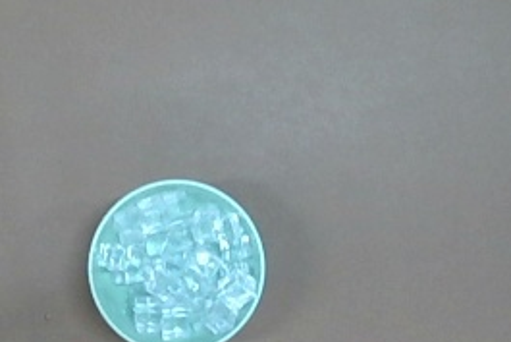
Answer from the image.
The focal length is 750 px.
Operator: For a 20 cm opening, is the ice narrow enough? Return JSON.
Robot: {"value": true}
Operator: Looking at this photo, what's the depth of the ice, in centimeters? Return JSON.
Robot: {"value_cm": 58.4}
